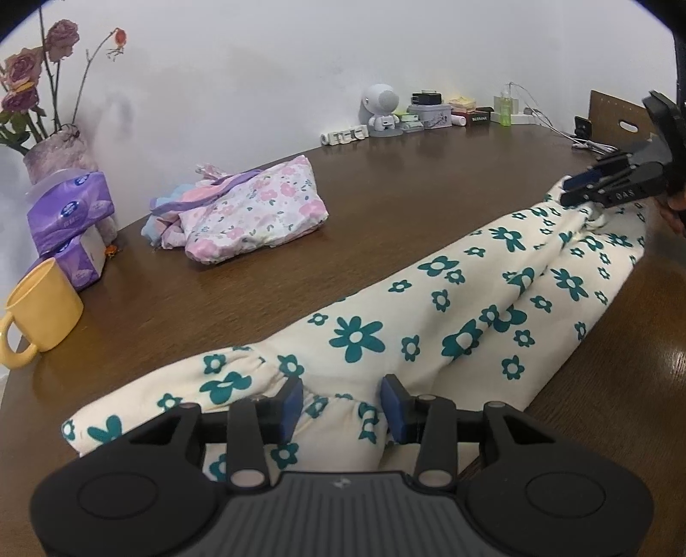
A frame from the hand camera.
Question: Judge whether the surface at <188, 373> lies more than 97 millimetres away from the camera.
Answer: yes

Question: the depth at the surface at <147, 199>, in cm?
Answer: 53.0 centimetres

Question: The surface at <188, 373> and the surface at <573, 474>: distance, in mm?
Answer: 168 millimetres

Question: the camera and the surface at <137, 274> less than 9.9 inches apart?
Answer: no

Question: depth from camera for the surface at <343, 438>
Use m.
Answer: 0.136 metres

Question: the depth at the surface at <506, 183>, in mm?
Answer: 386 millimetres

